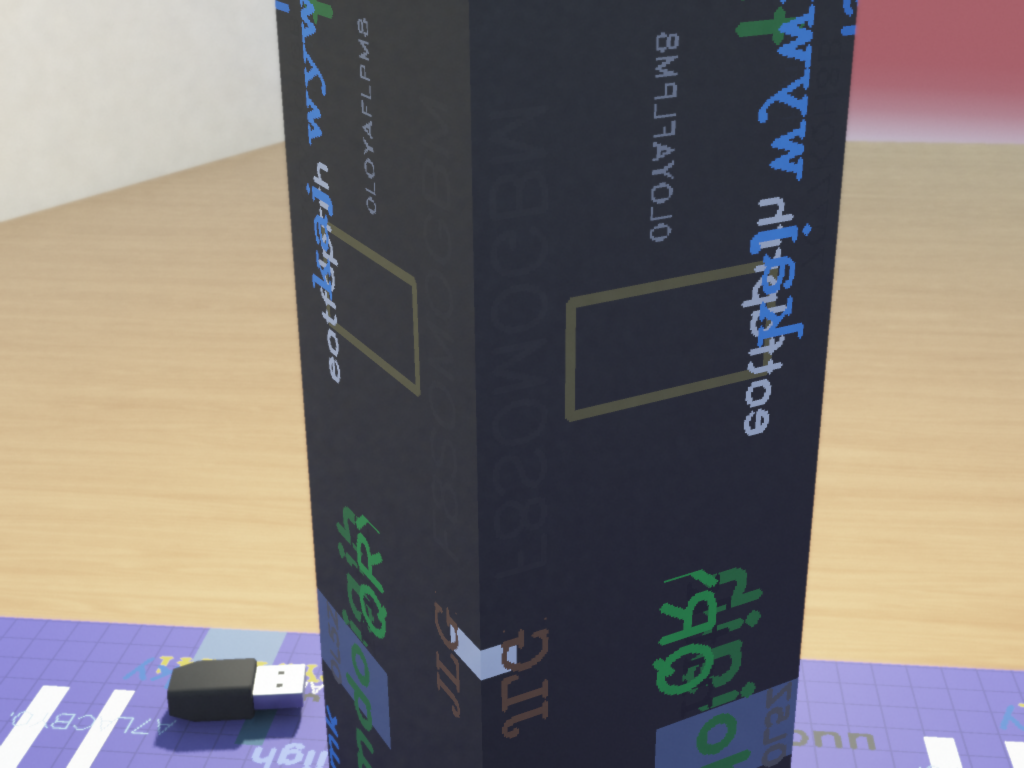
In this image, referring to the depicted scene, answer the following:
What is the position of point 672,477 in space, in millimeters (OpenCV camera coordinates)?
(25, 15, 219)

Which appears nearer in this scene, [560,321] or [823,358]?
[560,321]

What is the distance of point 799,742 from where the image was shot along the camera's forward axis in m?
0.327

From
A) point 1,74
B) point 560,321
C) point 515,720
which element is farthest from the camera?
point 1,74

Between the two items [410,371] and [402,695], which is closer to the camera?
[410,371]

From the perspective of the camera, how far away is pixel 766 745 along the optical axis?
9.95 inches

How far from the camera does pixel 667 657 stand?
9.14 inches

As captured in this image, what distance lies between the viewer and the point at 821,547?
210.6 centimetres

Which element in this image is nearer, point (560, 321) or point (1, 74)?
point (560, 321)

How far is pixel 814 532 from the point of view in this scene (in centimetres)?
215.0

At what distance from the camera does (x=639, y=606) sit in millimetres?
225

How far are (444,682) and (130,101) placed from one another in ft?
13.409

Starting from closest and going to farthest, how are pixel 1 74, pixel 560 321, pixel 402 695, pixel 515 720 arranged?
pixel 560 321 → pixel 515 720 → pixel 402 695 → pixel 1 74

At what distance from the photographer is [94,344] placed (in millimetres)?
2915

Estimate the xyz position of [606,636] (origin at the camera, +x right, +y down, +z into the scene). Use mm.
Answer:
(15, 41, 224)

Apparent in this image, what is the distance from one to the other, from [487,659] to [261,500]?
209.2 centimetres

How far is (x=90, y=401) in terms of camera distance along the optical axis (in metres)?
2.638

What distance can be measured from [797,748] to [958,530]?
1.937 m

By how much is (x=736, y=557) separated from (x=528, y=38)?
97 millimetres

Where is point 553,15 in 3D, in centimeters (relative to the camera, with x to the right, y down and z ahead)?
(0.5, -4.8, 18.1)

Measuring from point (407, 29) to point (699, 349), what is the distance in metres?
0.065

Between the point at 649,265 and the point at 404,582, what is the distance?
0.072 m

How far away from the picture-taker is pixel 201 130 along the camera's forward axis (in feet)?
14.186
